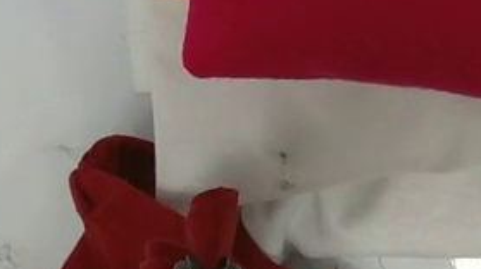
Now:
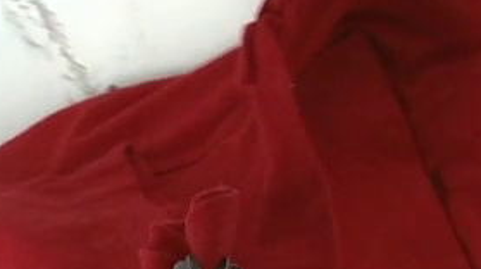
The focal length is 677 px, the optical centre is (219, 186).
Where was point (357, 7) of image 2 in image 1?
out of view
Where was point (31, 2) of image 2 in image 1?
out of view
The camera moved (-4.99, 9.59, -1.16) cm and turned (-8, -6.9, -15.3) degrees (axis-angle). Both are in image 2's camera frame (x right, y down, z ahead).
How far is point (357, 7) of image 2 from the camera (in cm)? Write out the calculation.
Same point in image 1: out of view, so can't triangulate
Depth by eye ≈ 28.0 cm
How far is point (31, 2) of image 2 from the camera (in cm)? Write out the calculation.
Same point in image 1: out of view, so can't triangulate
Depth by eye ≈ 35.7 cm
